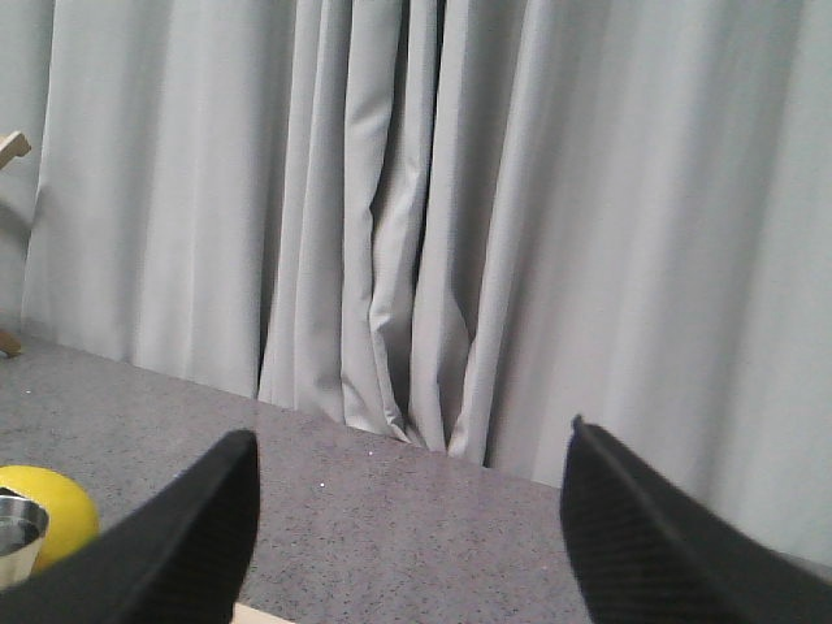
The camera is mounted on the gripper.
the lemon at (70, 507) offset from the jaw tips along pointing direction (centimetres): 22.2
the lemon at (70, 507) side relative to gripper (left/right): left
